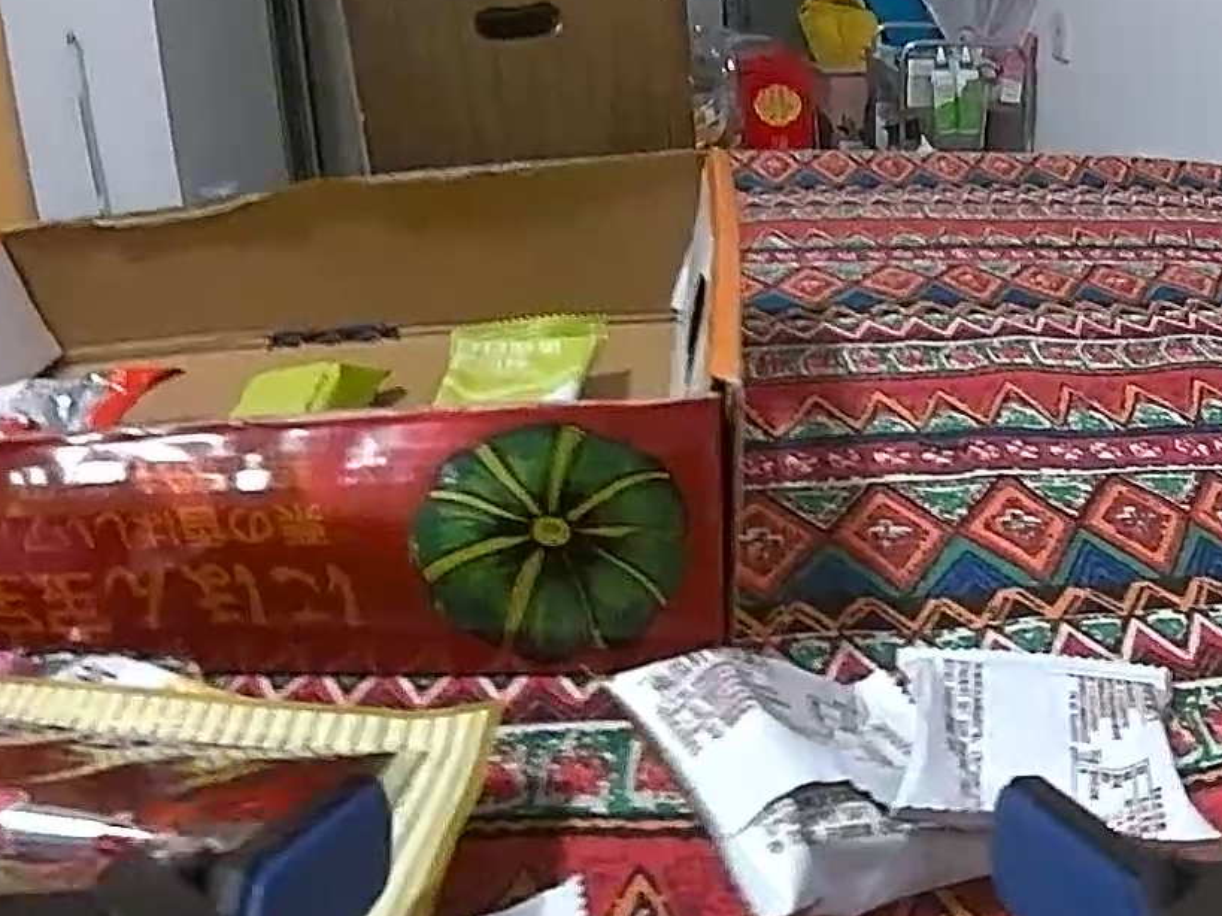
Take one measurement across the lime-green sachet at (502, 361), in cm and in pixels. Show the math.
Physical size: about 4.7 cm
Endpoints: (447, 365), (593, 357)
Apparent size = sqrt((593 - 447)^2 + (365 - 357)^2) = 146 px
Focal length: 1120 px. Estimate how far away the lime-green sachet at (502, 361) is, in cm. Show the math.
Depth = focal length * physical size / apparent size = 1120 * 4.7 / 146 = 36.1 cm
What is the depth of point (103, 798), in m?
0.160
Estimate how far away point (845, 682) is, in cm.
24.6
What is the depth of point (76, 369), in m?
0.442
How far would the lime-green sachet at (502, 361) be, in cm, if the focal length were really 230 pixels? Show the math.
Depth = focal length * physical size / apparent size = 230 * 4.7 / 146 = 7.4 cm
